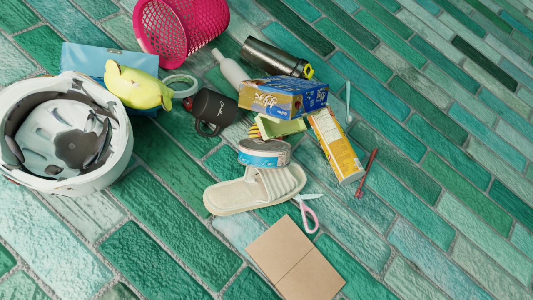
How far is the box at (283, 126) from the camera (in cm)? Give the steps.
Edge pixels: (257, 128), (302, 117)
Real size across the view ≈ 12.0 cm
Size in the image = √((302 − 257)² + (128 − 117)²) = 46 px
Focal length ≈ 380 px
Depth = focal length × real size / size in the image = 380 × 12.0 / 46 = 99.1 cm
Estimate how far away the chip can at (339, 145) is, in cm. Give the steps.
Edge pixels: (318, 112), (354, 180)
Real size across the view ≈ 21.3 cm
Size in the image = √((354 − 318)² + (180 − 112)²) = 77 px
Depth = focal length × real size / size in the image = 380 × 21.3 / 77 = 105.1 cm
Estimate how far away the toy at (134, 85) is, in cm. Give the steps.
Edge pixels: (103, 77), (171, 103)
Real size across the view ≈ 15.7 cm
Size in the image = √((171 − 103)² + (103 − 77)²) = 73 px
Depth = focal length × real size / size in the image = 380 × 15.7 / 73 = 81.7 cm
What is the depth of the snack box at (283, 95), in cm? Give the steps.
Edge pixels: (239, 87), (326, 105)
Real size across the view ≈ 22.9 cm
Size in the image = √((326 − 239)² + (105 − 87)²) = 89 px
Depth = focal length × real size / size in the image = 380 × 22.9 / 89 = 97.8 cm
